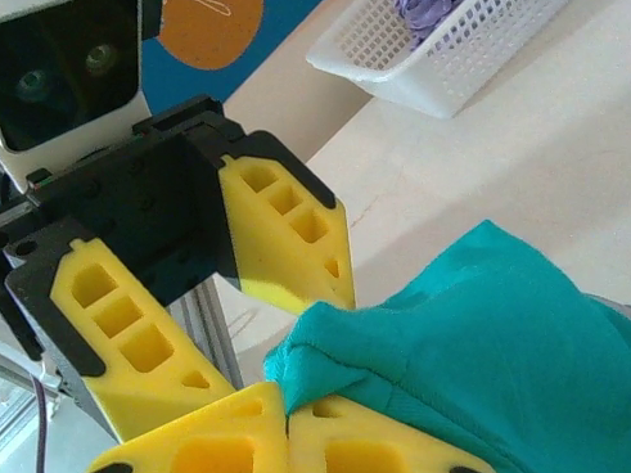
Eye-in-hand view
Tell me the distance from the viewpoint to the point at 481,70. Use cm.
The point at 481,70 sits about 53.5 cm away.
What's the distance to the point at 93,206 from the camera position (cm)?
I'd estimate 15.4 cm.
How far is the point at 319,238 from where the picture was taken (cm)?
That's 15.9 cm.
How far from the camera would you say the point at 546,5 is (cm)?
That's 53.2 cm.
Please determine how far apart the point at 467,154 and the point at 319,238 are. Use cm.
About 38.7 cm apart.
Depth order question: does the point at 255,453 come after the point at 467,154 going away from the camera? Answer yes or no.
No.
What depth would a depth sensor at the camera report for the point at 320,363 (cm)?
Roughly 8.2 cm.
